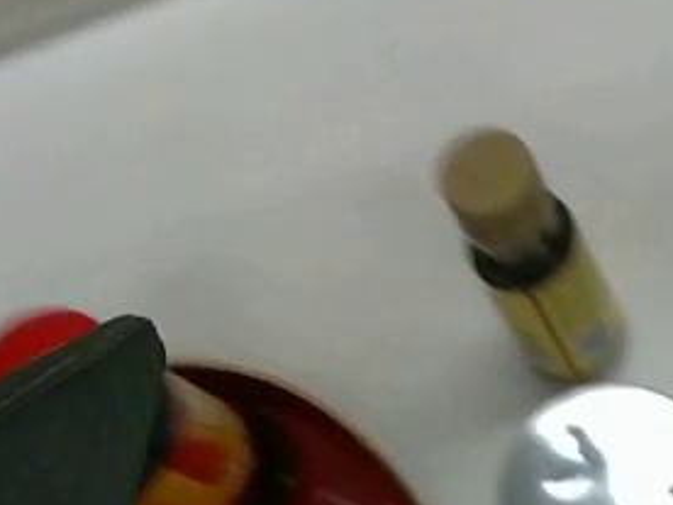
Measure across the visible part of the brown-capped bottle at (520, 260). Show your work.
Physical size ≈ 3.4 cm
Opposite edges: (483, 280), (579, 231)
Size in pixels = √((579 - 483)² + (280 - 231)²) = 108 px
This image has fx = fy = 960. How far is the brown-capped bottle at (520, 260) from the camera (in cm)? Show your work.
Distance = focal length × physical size / size in pixels = 960 × 3.4 / 108 = 30.2 cm
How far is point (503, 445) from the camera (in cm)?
39.1
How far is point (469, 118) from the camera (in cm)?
46.5
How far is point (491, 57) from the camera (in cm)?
47.7
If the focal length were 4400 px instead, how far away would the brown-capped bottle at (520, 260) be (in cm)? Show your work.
Distance = focal length × physical size / size in pixels = 4400 × 3.4 / 108 = 138.5 cm
